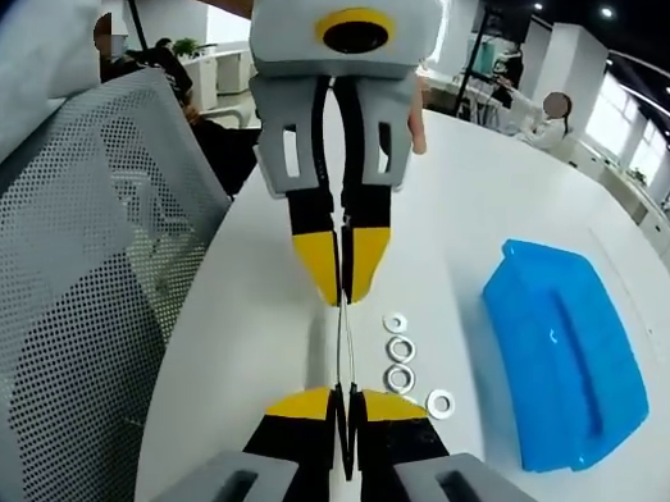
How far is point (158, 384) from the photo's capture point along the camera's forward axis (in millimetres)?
123

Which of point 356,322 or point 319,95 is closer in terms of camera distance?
point 319,95

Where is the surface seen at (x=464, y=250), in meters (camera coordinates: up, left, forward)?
(0.002, -0.124, 0.239)

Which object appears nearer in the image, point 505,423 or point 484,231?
point 505,423

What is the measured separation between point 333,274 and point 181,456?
0.448 ft

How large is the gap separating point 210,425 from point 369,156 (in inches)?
6.54

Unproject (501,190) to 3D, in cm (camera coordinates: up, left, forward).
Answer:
(9.8, -25.4, 35.4)

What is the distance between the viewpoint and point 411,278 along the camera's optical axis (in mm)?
206

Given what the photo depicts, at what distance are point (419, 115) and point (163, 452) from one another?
0.235 meters

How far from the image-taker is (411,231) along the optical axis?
0.815ft

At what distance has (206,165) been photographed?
226 millimetres

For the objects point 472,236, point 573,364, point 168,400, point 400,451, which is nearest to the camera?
point 400,451

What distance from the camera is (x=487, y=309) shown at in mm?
189

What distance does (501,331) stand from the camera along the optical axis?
0.166 m

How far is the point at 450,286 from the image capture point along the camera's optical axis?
0.205m

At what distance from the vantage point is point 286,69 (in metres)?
0.100

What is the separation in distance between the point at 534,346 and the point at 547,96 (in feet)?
7.961
